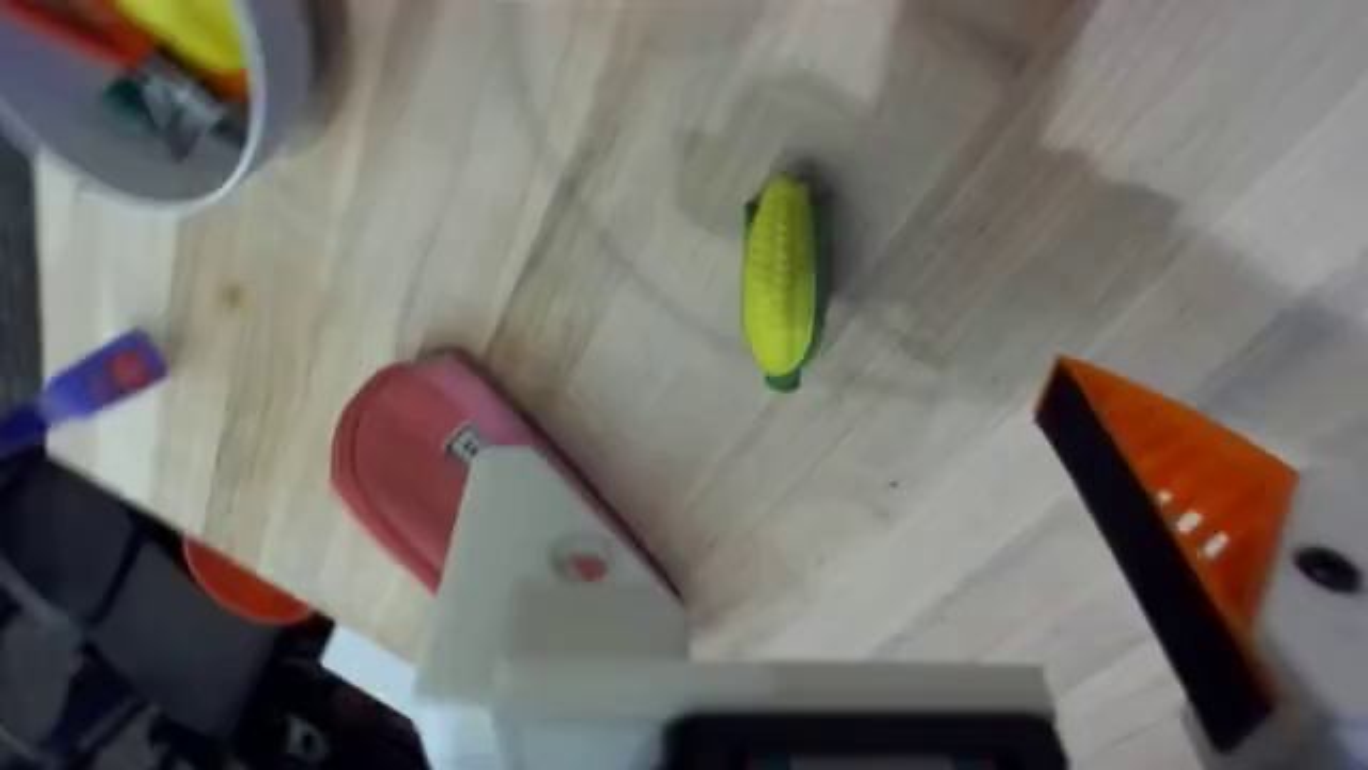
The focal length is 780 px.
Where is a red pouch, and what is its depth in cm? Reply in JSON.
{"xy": [407, 448], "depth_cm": 39.6}
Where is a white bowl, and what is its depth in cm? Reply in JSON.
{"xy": [148, 86], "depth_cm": 37.8}
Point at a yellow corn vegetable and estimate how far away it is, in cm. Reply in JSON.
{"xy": [779, 279], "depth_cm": 31.2}
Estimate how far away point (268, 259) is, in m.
0.429
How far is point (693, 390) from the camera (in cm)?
38.8
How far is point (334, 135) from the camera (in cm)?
38.2
